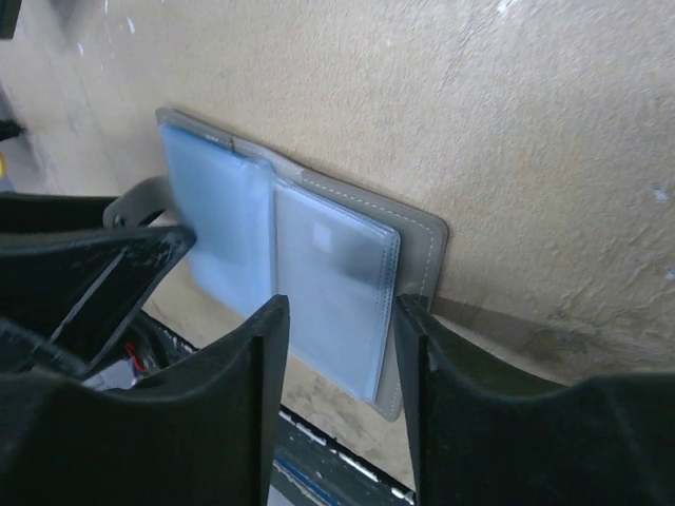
Does the extended centerline of the gripper come within 2 inches of the grey card holder at pixel (423, 232)?
yes
